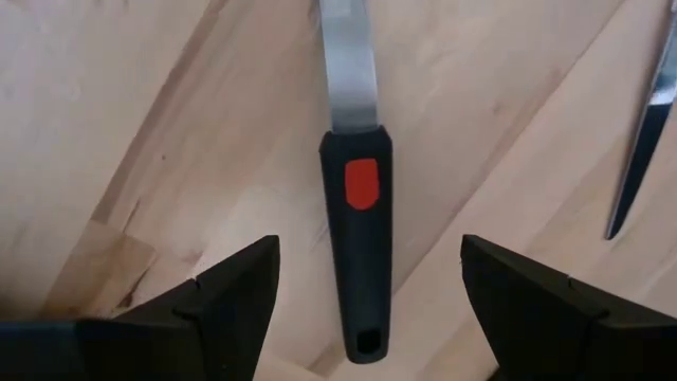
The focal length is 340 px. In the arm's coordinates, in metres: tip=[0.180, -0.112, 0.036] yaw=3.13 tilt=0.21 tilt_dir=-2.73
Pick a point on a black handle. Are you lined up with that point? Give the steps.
Black handle: pixel (355, 155)
Going straight down, the gripper lands at: (357, 228)
Offset right in the image: about -0.001 m
Offset up in the image: about 0.029 m
Image right, in the arm's axes = (cos(yaw), sin(yaw)) = (cos(3.13), sin(3.13)) = (-1.000, 0.012)
Image up, in the arm's axes = (-sin(yaw), cos(yaw)) = (-0.012, -1.000)
Move = offset right * image right + offset up * image up = -0.001 * (-1.000, 0.012) + 0.029 * (-0.012, -1.000) = (0.001, -0.029) m
New position = tip + move = (0.180, -0.112) + (0.001, -0.029) = (0.181, -0.141) m
Length of the move = sqrt(0.001^2 + (-0.029)^2) = 0.029 m
Lined up (within 0.02 m)? 0.029 >= 0.02, so no
